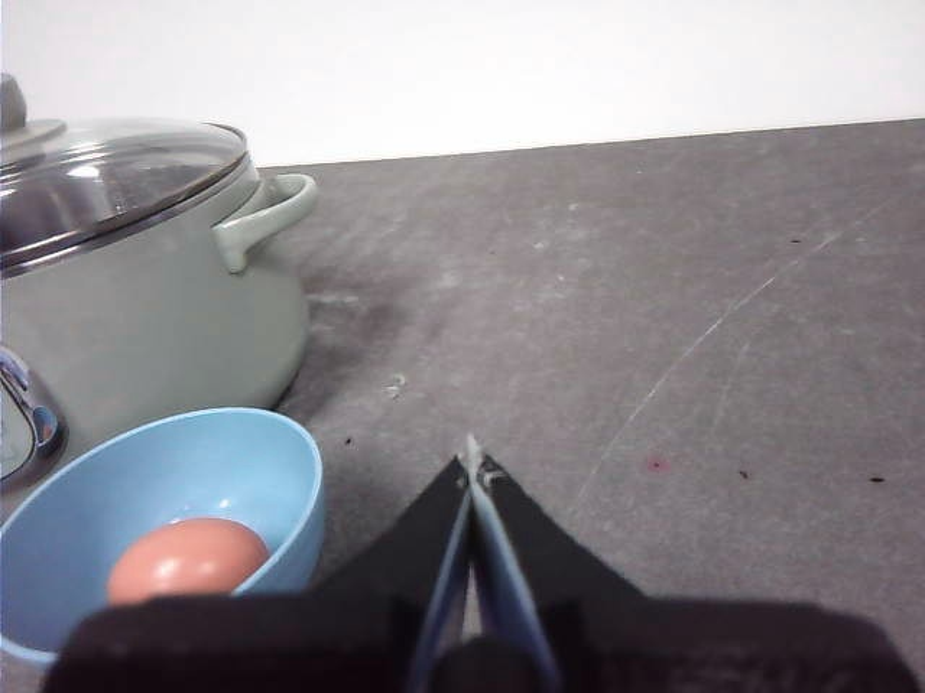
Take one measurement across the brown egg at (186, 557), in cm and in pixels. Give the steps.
Actual span ≈ 5.7 cm
Edge pixels: (115, 565), (268, 548)
Span in pixels = √((268 − 115)² + (565 − 548)²) = 154 px
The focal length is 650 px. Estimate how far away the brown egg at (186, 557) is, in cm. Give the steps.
Depth = focal length × actual span ÷ span in pixels = 650 × 5.7 ÷ 154 = 24.1 cm
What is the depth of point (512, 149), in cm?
76.8
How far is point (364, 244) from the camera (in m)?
0.58
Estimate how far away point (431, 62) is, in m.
0.74
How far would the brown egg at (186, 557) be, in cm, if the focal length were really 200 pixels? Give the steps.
Depth = focal length × actual span ÷ span in pixels = 200 × 5.7 ÷ 154 = 7.4 cm
